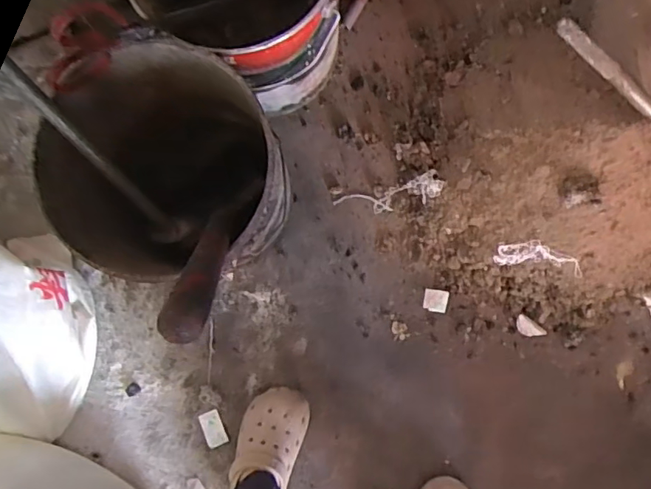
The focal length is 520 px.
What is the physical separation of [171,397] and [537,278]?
0.719 m

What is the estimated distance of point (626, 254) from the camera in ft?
2.993

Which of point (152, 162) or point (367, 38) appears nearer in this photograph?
point (152, 162)

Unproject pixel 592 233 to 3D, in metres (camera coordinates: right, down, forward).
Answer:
(0.443, -0.019, 0.868)

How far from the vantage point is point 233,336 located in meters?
1.010

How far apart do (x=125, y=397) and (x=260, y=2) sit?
808 mm

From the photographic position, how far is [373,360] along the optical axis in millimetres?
998

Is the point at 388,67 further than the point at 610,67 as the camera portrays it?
Yes

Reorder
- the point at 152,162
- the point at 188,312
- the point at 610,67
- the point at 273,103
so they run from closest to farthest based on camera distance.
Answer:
the point at 188,312
the point at 610,67
the point at 152,162
the point at 273,103

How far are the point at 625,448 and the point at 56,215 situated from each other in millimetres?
1027

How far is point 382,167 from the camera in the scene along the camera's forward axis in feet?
3.274

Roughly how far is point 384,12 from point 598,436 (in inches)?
35.33

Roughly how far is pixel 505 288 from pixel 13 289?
84.8cm

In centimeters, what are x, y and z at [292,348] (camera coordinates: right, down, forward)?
(-6.3, 19.8, 99.7)

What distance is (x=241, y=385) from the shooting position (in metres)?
0.997

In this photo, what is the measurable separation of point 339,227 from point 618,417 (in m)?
0.627

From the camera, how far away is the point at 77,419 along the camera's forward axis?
3.495 feet

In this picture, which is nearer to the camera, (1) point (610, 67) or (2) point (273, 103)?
(1) point (610, 67)

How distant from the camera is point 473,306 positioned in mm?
979

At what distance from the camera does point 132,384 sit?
1.028m

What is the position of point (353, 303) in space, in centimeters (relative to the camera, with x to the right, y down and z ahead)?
(5.4, 11.4, 100.0)

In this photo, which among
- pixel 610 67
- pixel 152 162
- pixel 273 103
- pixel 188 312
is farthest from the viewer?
pixel 273 103

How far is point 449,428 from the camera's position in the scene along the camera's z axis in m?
0.981
